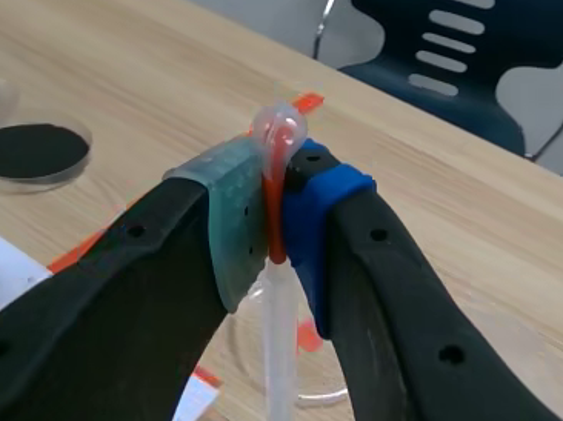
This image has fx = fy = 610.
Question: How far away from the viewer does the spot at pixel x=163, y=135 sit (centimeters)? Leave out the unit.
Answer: 51.0

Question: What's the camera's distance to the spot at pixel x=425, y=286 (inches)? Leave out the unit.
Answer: 3.0

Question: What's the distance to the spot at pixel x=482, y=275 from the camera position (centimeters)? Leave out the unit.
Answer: 45.3

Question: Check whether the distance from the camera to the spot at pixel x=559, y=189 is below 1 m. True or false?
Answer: True

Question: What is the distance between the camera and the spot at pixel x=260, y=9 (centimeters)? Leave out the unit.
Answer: 130.5

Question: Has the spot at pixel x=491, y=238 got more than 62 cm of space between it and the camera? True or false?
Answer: False

